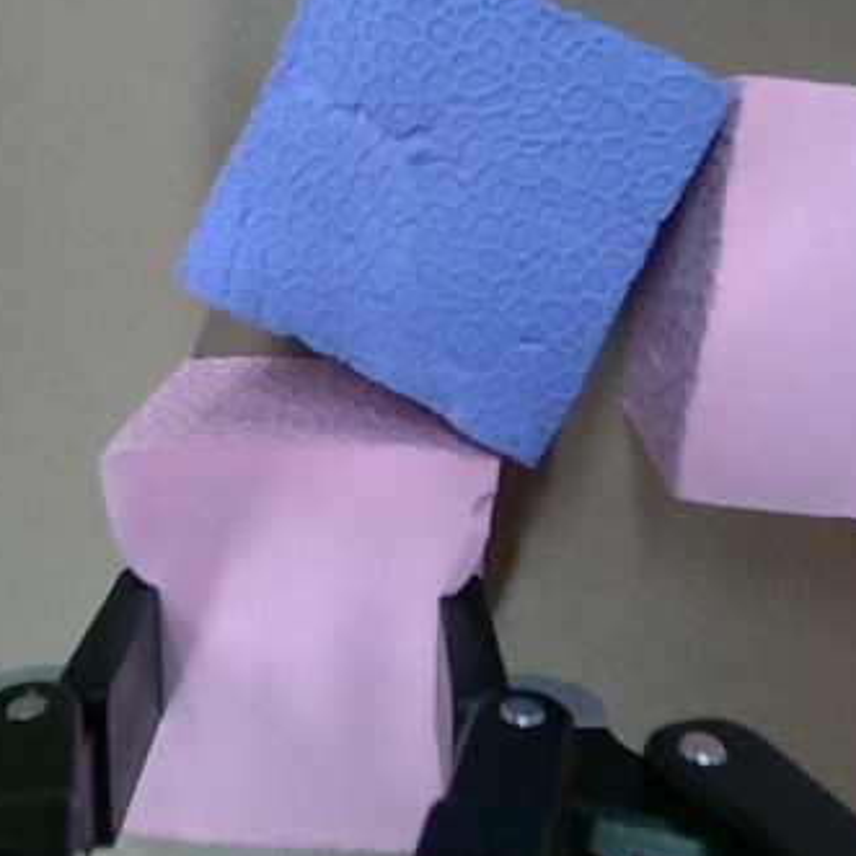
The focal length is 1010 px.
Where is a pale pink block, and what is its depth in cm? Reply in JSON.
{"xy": [298, 513], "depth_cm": 14.0}
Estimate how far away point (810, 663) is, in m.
0.20
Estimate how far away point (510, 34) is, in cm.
13.4
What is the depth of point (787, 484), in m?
0.14
